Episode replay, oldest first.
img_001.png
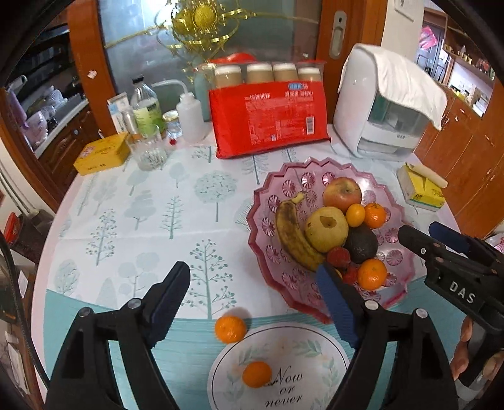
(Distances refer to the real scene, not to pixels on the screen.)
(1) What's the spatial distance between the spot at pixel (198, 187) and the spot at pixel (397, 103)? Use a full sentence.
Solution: A straight line from the spot at pixel (198, 187) to the spot at pixel (397, 103) would be 45.4 centimeters long.
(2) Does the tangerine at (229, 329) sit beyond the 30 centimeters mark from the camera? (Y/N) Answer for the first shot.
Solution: N
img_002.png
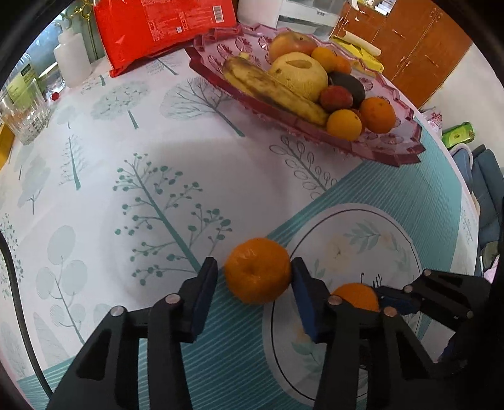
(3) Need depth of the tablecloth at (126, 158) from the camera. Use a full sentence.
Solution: The tablecloth at (126, 158) has a depth from the camera of 14.8 centimeters.
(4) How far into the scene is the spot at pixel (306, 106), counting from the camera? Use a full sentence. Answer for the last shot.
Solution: Along the camera's viewing axis, the spot at pixel (306, 106) is 14.7 centimeters out.
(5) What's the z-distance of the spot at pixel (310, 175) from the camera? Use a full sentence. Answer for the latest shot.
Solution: The depth at the spot at pixel (310, 175) is 17.2 centimeters.
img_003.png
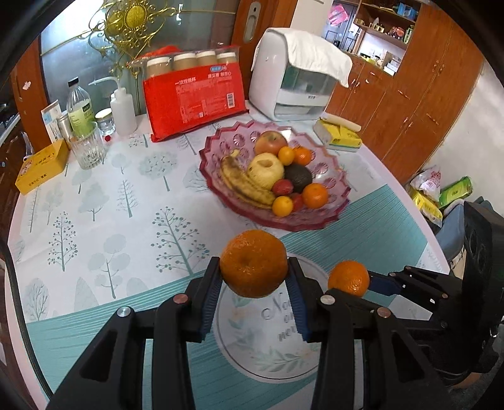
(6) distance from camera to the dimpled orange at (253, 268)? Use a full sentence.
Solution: The camera's distance to the dimpled orange at (253, 268) comes out to 9.8 centimeters.
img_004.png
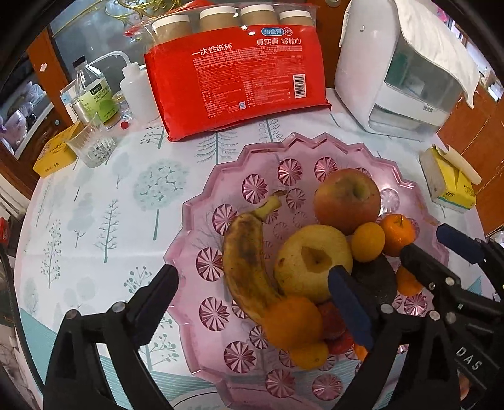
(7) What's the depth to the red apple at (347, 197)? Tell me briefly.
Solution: The depth of the red apple at (347, 197) is 15.2 centimeters.
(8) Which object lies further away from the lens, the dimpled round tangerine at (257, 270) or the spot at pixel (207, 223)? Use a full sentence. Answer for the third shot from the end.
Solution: Of the pair the dimpled round tangerine at (257, 270) and the spot at pixel (207, 223), the one farther out is the spot at pixel (207, 223).
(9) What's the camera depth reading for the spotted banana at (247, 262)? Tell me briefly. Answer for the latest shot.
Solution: The spotted banana at (247, 262) sits 14.7 centimeters from the camera.
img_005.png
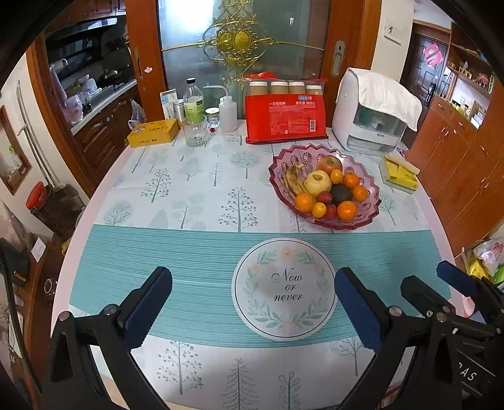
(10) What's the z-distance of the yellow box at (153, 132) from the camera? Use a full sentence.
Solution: The distance from the camera to the yellow box at (153, 132) is 57.5 centimeters.
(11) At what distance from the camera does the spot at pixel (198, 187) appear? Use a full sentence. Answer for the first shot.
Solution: Measured from the camera, the spot at pixel (198, 187) is 37.6 centimeters away.
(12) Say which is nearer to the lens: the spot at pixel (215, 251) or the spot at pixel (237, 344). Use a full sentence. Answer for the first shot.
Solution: Between the spot at pixel (215, 251) and the spot at pixel (237, 344), the lens is nearest to the spot at pixel (237, 344).
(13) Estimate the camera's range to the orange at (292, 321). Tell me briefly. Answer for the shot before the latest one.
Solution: The orange at (292, 321) sits 12.0 centimeters from the camera.
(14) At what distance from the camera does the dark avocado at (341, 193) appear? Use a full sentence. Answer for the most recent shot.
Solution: From the lens, the dark avocado at (341, 193) is about 40.8 centimeters away.
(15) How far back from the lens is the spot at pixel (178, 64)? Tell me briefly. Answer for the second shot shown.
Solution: The depth of the spot at pixel (178, 64) is 21.6 centimeters.
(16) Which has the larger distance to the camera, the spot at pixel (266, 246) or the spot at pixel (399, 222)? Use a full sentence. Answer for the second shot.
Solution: Between the spot at pixel (266, 246) and the spot at pixel (399, 222), the greater distance from the camera belongs to the spot at pixel (399, 222).
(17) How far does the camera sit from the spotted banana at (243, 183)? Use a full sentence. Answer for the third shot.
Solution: The spotted banana at (243, 183) lies at roughly 30.4 centimeters from the camera.
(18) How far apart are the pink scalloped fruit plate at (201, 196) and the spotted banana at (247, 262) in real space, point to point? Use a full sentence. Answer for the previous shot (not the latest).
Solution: The direct distance between the pink scalloped fruit plate at (201, 196) and the spotted banana at (247, 262) works out to 6.7 centimeters.
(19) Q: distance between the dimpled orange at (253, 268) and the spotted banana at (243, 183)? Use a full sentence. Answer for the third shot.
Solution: From the dimpled orange at (253, 268) to the spotted banana at (243, 183) it is 22.0 centimeters.
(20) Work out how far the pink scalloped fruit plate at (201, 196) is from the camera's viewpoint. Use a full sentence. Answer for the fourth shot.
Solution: The distance from the camera to the pink scalloped fruit plate at (201, 196) is 16.1 centimeters.
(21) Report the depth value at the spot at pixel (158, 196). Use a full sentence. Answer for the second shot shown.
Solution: The z-distance from the camera to the spot at pixel (158, 196) is 14.1 centimeters.
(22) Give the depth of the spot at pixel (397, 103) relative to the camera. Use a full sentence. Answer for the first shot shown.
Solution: Relative to the camera, the spot at pixel (397, 103) sits at a depth of 26.2 centimeters.
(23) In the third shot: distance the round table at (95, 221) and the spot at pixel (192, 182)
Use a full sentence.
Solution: Measured in 3D, the distance from the round table at (95, 221) to the spot at pixel (192, 182) is 20.4 centimeters.
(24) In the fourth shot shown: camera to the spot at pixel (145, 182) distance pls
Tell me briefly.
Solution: The depth of the spot at pixel (145, 182) is 25.1 centimeters.
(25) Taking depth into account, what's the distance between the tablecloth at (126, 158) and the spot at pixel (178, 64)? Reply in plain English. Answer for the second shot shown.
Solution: Straight-line distance, the tablecloth at (126, 158) to the spot at pixel (178, 64): 19.0 centimeters.
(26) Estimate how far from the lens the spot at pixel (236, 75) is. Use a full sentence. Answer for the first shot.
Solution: In camera coordinates, the spot at pixel (236, 75) has a depth of 31.3 centimeters.
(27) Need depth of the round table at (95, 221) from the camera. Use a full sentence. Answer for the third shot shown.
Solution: The z-distance from the camera to the round table at (95, 221) is 26.5 centimeters.
